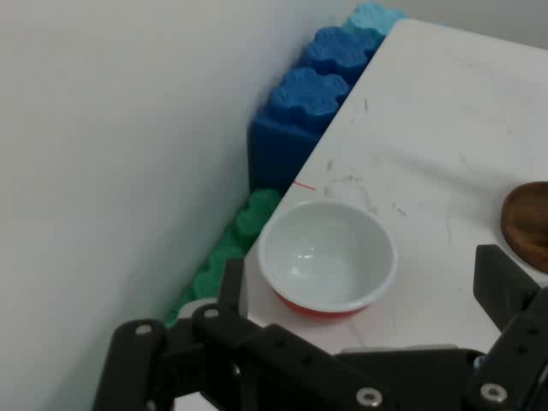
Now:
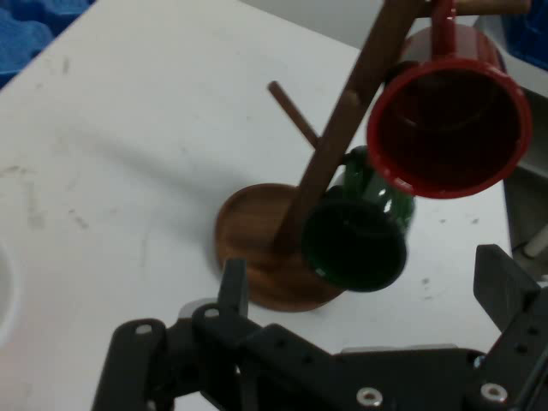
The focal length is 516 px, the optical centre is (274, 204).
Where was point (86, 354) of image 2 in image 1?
[424, 297]
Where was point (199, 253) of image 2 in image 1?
[489, 235]
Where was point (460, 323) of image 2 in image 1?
out of view
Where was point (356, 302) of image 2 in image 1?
out of view
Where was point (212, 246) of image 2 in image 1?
[498, 229]
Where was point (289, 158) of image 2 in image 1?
out of view
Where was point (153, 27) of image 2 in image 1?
[421, 67]
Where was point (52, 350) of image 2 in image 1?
[402, 293]
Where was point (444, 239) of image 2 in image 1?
out of view
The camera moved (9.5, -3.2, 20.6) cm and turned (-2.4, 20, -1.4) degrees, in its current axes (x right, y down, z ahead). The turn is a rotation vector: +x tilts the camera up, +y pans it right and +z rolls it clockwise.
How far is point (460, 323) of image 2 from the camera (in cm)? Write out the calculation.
Same point in image 1: out of view, so can't triangulate
Depth ≈ 51.0 cm
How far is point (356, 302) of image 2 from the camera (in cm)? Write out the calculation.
Same point in image 1: out of view, so can't triangulate
Depth ≈ 48.8 cm
